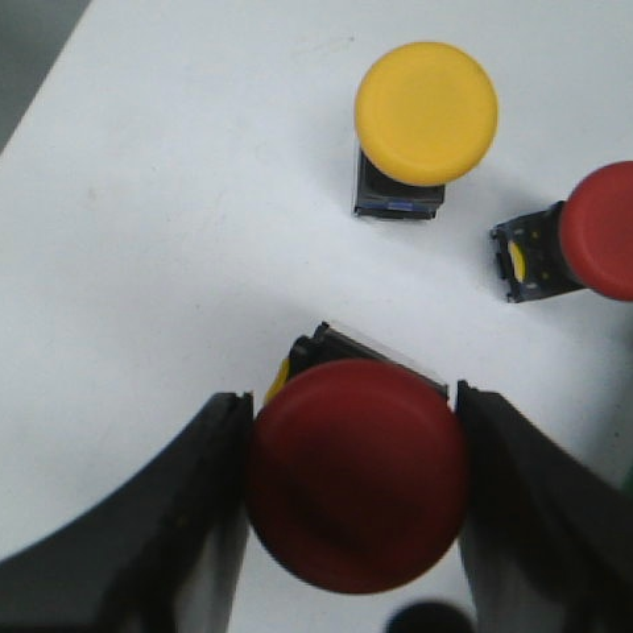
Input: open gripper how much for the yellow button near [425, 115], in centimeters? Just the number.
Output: 3.7
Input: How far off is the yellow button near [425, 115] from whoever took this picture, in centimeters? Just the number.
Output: 17.0
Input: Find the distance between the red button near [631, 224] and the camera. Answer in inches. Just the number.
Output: 6.8
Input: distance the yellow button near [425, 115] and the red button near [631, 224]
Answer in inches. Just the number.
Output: 2.4
